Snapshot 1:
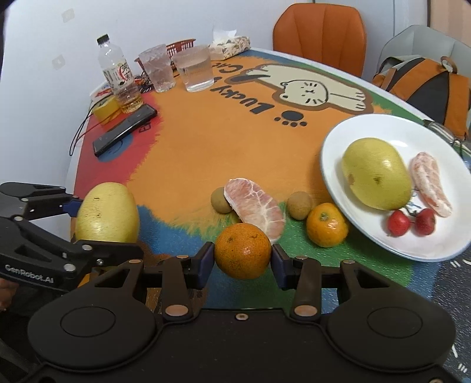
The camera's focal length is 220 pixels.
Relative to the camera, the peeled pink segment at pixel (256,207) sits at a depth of 20.1 cm.
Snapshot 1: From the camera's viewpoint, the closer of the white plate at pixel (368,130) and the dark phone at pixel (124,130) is the white plate.
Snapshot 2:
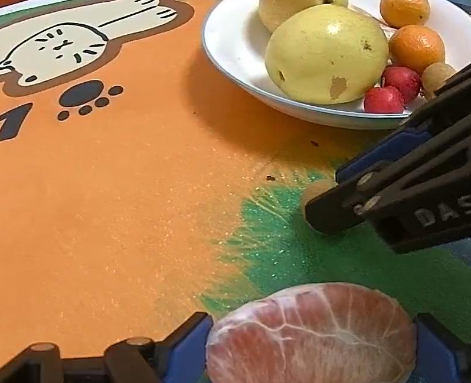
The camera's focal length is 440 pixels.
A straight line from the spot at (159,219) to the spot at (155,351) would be 12.8 cm long.
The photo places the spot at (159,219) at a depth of 23.4 cm.
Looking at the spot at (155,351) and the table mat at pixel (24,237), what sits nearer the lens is the spot at (155,351).
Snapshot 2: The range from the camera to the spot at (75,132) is 29.2 cm.
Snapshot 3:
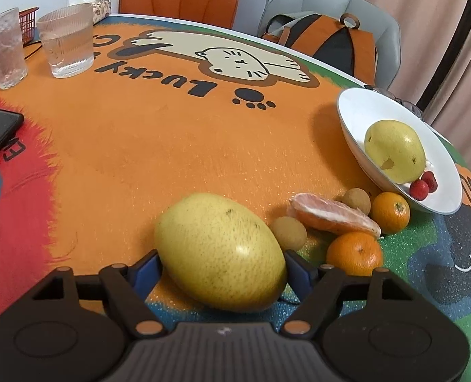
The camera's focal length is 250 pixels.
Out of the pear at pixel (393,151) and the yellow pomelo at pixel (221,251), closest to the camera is the yellow pomelo.
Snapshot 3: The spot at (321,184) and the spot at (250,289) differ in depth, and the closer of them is the spot at (250,289).
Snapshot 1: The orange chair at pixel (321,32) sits 81.1 cm from the camera.
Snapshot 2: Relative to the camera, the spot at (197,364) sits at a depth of 13.1 cm.
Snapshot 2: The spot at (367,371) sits 13.4 cm from the camera.
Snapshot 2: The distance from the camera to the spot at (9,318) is 20.3 cm.
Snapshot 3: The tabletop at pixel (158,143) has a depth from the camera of 22.7 cm.
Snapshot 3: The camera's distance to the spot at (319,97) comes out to 33.8 cm.
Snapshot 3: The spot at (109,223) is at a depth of 17.2 cm.
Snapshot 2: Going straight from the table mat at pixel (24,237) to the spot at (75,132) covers 8.7 cm.
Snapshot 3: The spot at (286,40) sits 61.0 cm from the camera.
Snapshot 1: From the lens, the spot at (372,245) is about 18.2 cm away.
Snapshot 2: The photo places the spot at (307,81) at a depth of 24.1 cm.
